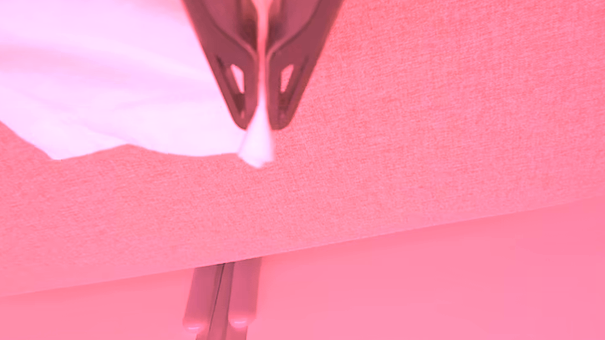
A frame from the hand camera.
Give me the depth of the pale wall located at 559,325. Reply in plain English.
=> Somewhere near 46.5 centimeters.
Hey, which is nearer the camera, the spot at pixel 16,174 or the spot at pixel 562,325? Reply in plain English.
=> The spot at pixel 16,174 is nearer the lens.
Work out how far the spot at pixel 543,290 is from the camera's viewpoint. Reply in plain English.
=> I'd say 50.0 centimeters.
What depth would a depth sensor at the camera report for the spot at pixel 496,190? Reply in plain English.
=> 26.4 centimeters from the camera.
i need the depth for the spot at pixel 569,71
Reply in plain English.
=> That's 20.9 centimeters.
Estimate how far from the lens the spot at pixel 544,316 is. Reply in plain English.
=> It's roughly 47.5 centimeters from the lens.
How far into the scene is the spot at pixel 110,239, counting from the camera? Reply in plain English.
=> 28.8 centimeters.
